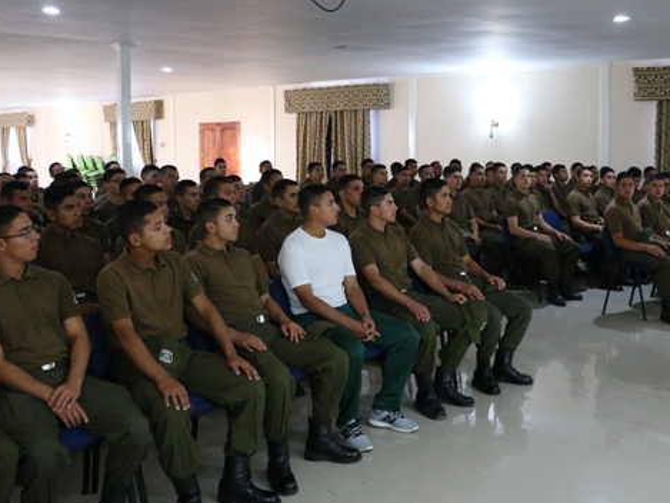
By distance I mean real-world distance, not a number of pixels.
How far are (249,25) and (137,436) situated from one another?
5550mm

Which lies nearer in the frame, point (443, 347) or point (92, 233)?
point (443, 347)

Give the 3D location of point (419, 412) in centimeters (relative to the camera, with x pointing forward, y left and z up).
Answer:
(392, -43, -82)

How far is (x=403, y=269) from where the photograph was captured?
13.9 feet

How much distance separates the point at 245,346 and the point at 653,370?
9.04ft

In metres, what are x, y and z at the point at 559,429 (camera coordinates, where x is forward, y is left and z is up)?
(3.69, -1.09, -0.86)

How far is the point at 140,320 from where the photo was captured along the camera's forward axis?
119 inches

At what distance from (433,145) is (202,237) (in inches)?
350

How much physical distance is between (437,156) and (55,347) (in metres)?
9.79

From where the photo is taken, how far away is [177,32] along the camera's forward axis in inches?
310

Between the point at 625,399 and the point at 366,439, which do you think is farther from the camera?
the point at 625,399

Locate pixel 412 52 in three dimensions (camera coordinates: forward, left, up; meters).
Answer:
(9.33, -0.94, 2.44)

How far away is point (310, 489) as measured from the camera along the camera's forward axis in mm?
3070

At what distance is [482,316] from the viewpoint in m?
4.07

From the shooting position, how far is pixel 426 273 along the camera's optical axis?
4266 millimetres

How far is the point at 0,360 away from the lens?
2605 millimetres

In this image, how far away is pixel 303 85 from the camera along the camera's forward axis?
13.6 meters

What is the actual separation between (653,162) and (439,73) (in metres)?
3.48

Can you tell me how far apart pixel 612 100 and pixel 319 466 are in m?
8.54

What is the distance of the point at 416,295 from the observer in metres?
4.21

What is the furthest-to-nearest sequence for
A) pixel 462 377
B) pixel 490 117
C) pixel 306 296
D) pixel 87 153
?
pixel 87 153 > pixel 490 117 > pixel 462 377 > pixel 306 296

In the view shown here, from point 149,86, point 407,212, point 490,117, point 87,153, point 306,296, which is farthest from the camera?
point 87,153

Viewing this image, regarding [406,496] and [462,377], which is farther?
[462,377]
